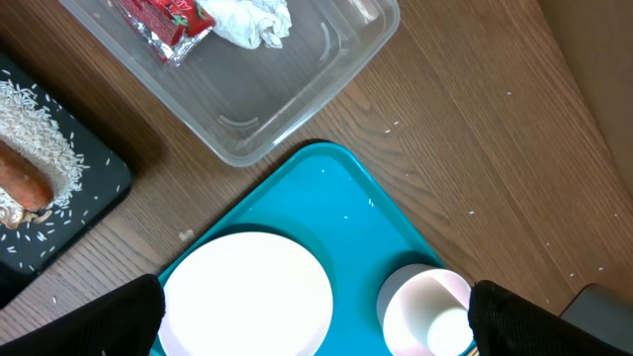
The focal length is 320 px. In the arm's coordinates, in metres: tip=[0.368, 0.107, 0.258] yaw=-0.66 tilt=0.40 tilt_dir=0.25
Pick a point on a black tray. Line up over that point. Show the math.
Black tray: pixel (106, 178)
Where the gripper would land: (255, 177)
Gap right in the picture ~ -0.139 m
Gap up in the picture ~ 0.005 m
Picture right, in the arm's axes = (cos(yaw), sin(yaw)) = (cos(-0.66), sin(-0.66)) = (0.790, -0.613)
Picture up, in the arm's axes = (-sin(yaw), cos(yaw)) = (0.613, 0.790)
Move = gap right * picture right + gap up * picture up = -0.139 * (0.790, -0.613) + 0.005 * (0.613, 0.790) = (-0.107, 0.089) m
Target = tip + move = (0.368, 0.107) + (-0.107, 0.089) = (0.261, 0.196) m
Distance to move = sqrt((-0.107)**2 + 0.089**2) = 0.139 m
Lined up to begin with (within 0.02 m)? 0.139 >= 0.02, so no
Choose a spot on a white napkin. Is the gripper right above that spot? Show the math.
White napkin: pixel (253, 20)
Where the gripper would land: (255, 177)
Gap right in the picture ~ -0.002 m
Gap up in the picture ~ 0.144 m
Picture right, in the arm's axes = (cos(yaw), sin(yaw)) = (cos(-0.66), sin(-0.66)) = (0.790, -0.613)
Picture up, in the arm's axes = (-sin(yaw), cos(yaw)) = (0.613, 0.790)
Move = gap right * picture right + gap up * picture up = -0.002 * (0.790, -0.613) + 0.144 * (0.613, 0.790) = (0.087, 0.115) m
Target = tip + move = (0.368, 0.107) + (0.087, 0.115) = (0.455, 0.222) m
Distance to move = sqrt(0.087**2 + 0.115**2) = 0.144 m
Lined up (within 0.02 m)? 0.144 >= 0.02, so no
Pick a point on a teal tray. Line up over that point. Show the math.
Teal tray: pixel (319, 203)
Where the gripper would land: (255, 177)
Gap right in the picture ~ 0.071 m
Gap up in the picture ~ -0.031 m
Picture right, in the arm's axes = (cos(yaw), sin(yaw)) = (cos(-0.66), sin(-0.66)) = (0.790, -0.613)
Picture up, in the arm's axes = (-sin(yaw), cos(yaw)) = (0.613, 0.790)
Move = gap right * picture right + gap up * picture up = 0.071 * (0.790, -0.613) + (-0.031) * (0.613, 0.790) = (0.037, -0.068) m
Target = tip + move = (0.368, 0.107) + (0.037, -0.068) = (0.405, 0.039) m
Distance to move = sqrt(0.037**2 + (-0.068)**2) = 0.077 m
Lined up to begin with (within 0.02 m)? 0.077 >= 0.02, so no
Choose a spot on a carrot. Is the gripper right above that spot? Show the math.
Carrot: pixel (25, 184)
Where the gripper would land: (255, 177)
Gap right in the picture ~ -0.199 m
Gap up in the picture ~ 0.002 m
Picture right, in the arm's axes = (cos(yaw), sin(yaw)) = (cos(-0.66), sin(-0.66)) = (0.790, -0.613)
Picture up, in the arm's axes = (-sin(yaw), cos(yaw)) = (0.613, 0.790)
Move = gap right * picture right + gap up * picture up = -0.199 * (0.790, -0.613) + 0.002 * (0.613, 0.790) = (-0.156, 0.124) m
Target = tip + move = (0.368, 0.107) + (-0.156, 0.124) = (0.212, 0.231) m
Distance to move = sqrt((-0.156)**2 + 0.124**2) = 0.199 m
Lined up (within 0.02 m)? 0.199 >= 0.02, so no
